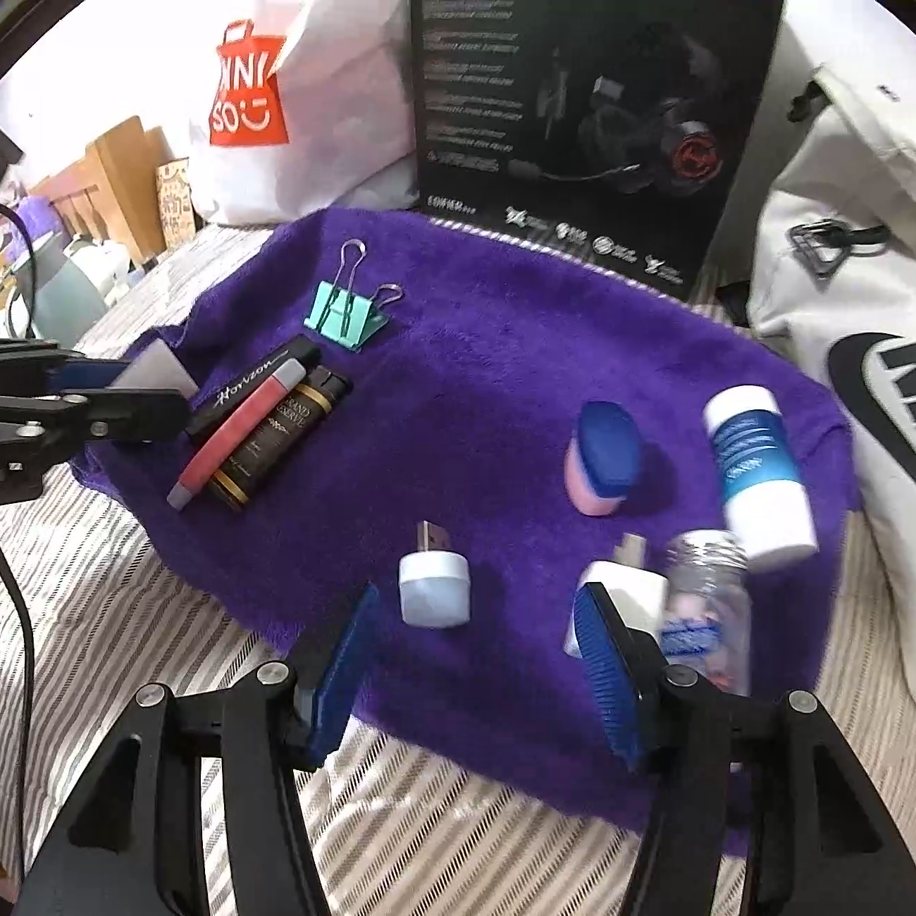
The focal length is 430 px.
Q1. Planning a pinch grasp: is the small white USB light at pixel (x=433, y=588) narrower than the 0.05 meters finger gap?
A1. Yes.

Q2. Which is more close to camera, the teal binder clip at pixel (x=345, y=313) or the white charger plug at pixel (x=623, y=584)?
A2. The white charger plug.

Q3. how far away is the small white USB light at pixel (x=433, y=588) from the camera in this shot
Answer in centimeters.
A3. 13.3 centimeters.

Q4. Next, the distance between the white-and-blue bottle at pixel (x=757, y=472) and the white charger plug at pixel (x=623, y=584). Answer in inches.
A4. 2.9 inches.

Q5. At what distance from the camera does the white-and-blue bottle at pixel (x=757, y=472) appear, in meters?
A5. 0.142 meters.

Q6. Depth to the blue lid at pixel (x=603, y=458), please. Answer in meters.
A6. 0.142 meters.

